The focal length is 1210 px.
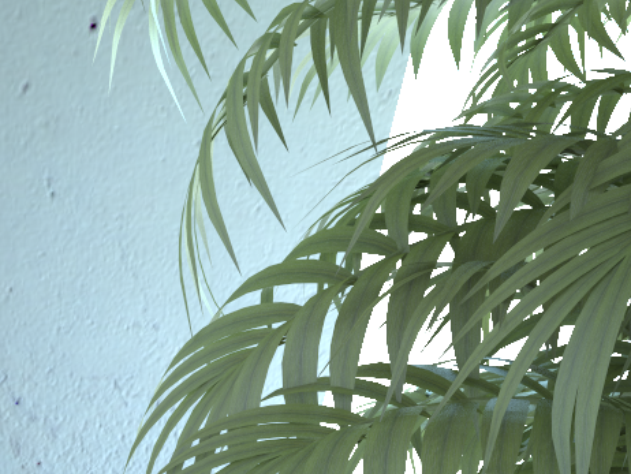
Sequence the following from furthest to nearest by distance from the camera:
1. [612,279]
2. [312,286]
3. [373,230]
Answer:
[312,286], [373,230], [612,279]

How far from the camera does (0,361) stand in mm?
1753

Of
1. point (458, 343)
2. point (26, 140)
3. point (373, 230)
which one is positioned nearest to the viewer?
point (458, 343)

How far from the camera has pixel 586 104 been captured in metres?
0.76

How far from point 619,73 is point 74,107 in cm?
94

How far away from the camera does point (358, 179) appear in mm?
1687

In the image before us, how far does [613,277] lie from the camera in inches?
16.8

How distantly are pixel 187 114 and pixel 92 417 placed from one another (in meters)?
0.58

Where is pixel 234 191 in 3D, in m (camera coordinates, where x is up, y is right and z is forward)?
(0.06, -0.11, 1.65)

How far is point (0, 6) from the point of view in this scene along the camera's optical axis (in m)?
1.39

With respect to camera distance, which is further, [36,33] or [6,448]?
[6,448]

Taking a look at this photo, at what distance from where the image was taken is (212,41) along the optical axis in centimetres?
149

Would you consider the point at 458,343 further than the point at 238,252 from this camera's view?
No

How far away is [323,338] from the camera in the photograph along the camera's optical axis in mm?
1882

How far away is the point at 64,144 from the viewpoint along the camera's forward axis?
5.04ft

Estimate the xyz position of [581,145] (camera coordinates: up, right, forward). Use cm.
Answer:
(4, 11, 52)

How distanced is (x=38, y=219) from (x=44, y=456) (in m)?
0.48

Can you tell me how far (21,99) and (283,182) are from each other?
0.37m

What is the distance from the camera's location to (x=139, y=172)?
1591 millimetres

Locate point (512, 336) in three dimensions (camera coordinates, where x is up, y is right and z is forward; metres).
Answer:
(-0.05, 0.10, 0.61)

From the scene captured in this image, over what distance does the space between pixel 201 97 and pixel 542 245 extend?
112 centimetres

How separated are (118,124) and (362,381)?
3.54 feet

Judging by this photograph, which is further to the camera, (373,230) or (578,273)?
(373,230)
